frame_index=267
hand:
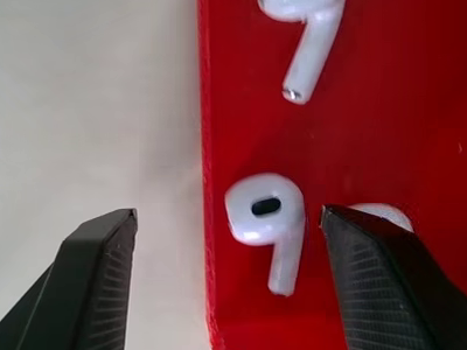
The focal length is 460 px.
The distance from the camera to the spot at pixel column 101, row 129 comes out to 12.7 cm.
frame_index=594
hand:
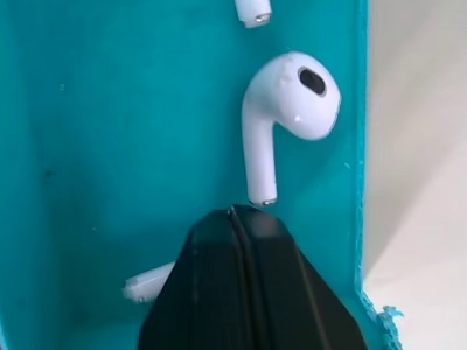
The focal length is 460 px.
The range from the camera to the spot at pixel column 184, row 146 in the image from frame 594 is 11.6 cm.
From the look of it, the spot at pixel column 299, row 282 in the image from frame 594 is 6.8 cm from the camera.
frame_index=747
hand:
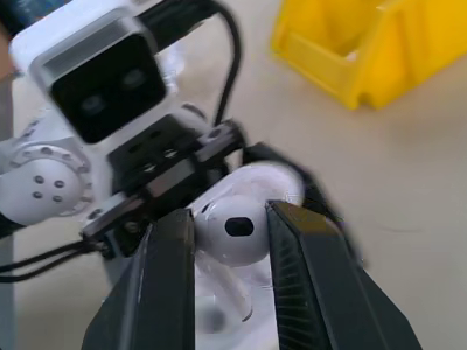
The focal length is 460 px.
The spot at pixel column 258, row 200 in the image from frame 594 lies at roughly 11.4 cm from the camera.
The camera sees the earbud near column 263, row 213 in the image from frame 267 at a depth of 11.8 cm.
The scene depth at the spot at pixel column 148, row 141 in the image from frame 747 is 18.9 cm.
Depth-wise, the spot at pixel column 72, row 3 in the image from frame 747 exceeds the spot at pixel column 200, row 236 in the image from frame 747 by 6.4 cm.
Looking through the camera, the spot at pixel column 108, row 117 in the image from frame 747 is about 17.5 cm away.
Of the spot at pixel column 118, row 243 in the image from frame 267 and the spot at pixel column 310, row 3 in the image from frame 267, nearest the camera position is the spot at pixel column 118, row 243 in the image from frame 267.
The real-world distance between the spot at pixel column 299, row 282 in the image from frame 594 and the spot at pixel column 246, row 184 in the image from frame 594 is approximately 5.3 cm.
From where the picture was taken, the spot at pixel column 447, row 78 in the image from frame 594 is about 12.1 cm away.
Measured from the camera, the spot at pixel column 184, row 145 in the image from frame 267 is 12.6 cm away.
